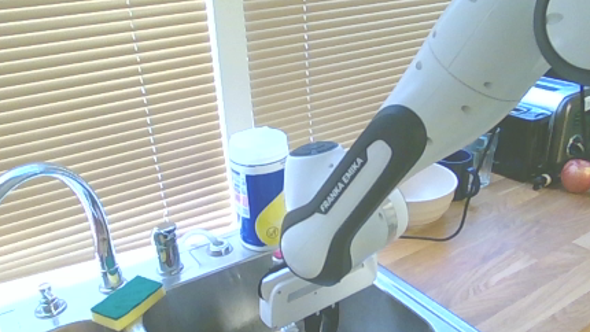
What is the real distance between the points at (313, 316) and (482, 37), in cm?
49.9
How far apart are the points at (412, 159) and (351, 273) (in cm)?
34.7
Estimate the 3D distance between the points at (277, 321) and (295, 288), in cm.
5.2
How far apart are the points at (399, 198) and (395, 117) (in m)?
0.192
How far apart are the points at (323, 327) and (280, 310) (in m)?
0.104
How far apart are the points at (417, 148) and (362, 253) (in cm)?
17.2
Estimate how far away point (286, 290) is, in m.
0.761
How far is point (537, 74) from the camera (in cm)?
49.0
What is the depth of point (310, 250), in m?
0.611
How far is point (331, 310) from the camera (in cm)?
83.6
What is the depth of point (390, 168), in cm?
53.2
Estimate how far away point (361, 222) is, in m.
0.579
